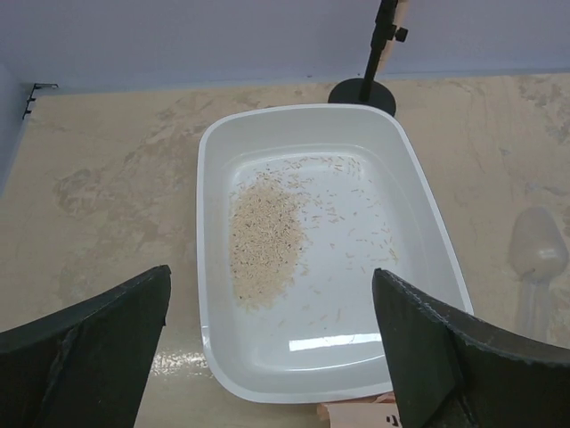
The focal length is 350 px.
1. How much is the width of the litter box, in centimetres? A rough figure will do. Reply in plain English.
In reality, the litter box is 28 centimeters wide.
